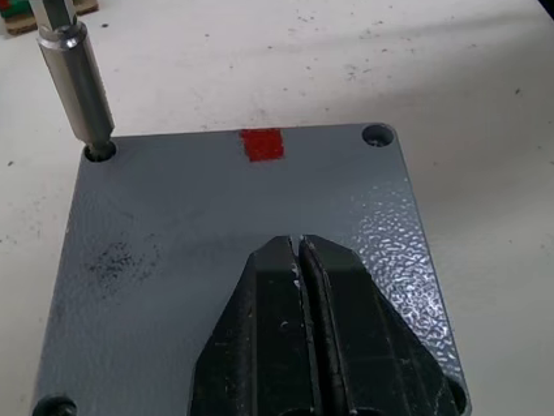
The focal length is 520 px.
Query: Pick the farther one: the spot at 532,84 or the lid seen at 181,252. Answer in a sentence.
Result: Checking the spot at 532,84 against the lid seen at 181,252, the farther from the camera turns out to be the spot at 532,84.
Query: What's the depth to the spot at 310,228, in cm? A rough figure will do. Answer in a sentence.
Result: Seen from the camera, the spot at 310,228 lies at a depth of 11 cm.
Query: Tell me how far into the scene the spot at 220,24 sits, measured from the camera. [cm] A rough figure will do. Answer in a sentence.
Result: Looking through the camera, the spot at 220,24 is about 24 cm away.
Query: What's the distance to the spot at 343,304 from the camera position, in cm? A rough figure will do. Answer in a sentence.
Result: The distance between the camera and the spot at 343,304 comes out to 7 cm.
Query: Depth to the spot at 536,313, please. [cm] A rough figure will do. Answer in a sentence.
Result: The camera sees the spot at 536,313 at a depth of 16 cm.
Query: Checking: how far is the spot at 540,307 from my camera right now, in cm? A rough figure will do. Answer in a sentence.
Result: The z-distance from the camera to the spot at 540,307 is 16 cm.
Query: what depth is the spot at 140,150 at
[cm] A rough figure will do. Tell me briefly.
Result: The camera depth at the spot at 140,150 is 12 cm.
Query: Length of the straight line joining the spot at 310,228 and the lid seen at 181,252, in cm? A rough figure will do. Answer in a sentence.
Result: The estimated distance from the lid seen at 181,252 to the spot at 310,228 is 3 cm.
